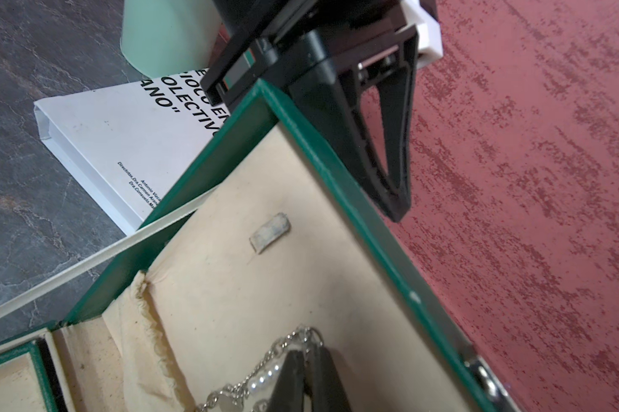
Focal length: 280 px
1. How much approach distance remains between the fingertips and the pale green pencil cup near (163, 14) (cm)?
28.9 cm
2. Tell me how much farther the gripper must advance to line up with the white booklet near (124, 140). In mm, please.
175 mm
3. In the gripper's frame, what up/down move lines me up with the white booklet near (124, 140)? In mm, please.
up by 25 mm
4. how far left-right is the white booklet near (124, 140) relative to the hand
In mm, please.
left by 155 mm
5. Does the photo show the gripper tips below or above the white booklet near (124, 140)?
below
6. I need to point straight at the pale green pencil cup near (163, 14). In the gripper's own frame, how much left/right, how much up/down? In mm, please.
left by 152 mm, up by 122 mm
